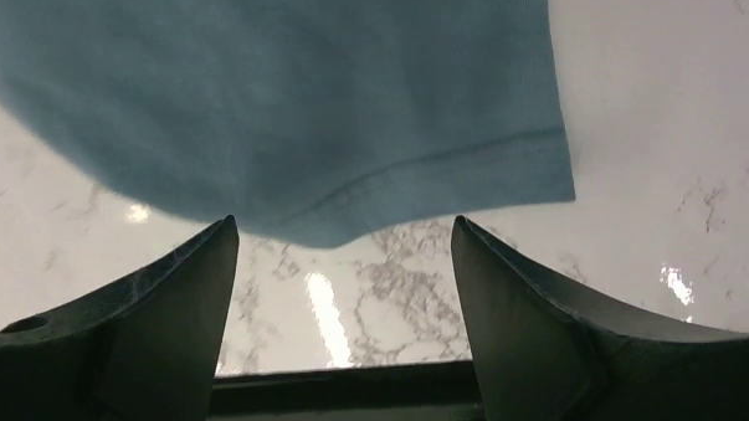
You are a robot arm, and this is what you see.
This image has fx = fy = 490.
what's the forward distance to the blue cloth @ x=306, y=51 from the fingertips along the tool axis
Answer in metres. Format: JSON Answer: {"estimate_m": 0.054}
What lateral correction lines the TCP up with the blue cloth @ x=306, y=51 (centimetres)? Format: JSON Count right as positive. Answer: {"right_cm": -1.2}
